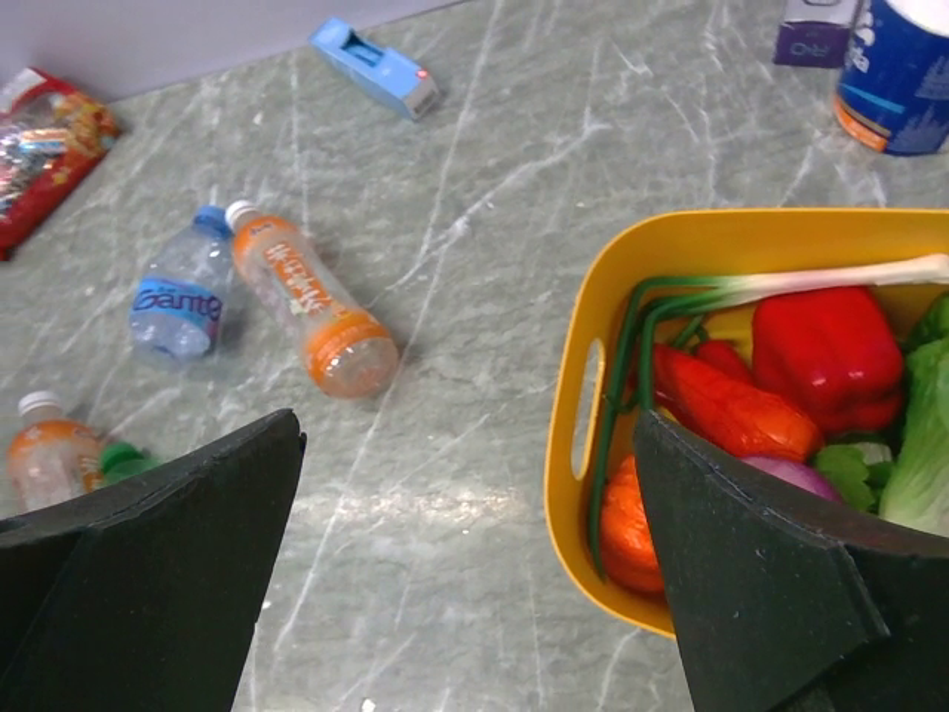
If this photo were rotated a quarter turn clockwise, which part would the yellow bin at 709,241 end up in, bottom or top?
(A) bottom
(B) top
(A)
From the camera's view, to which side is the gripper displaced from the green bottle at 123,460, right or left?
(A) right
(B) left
(A)
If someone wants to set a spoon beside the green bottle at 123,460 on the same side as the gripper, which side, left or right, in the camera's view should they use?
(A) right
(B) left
(A)
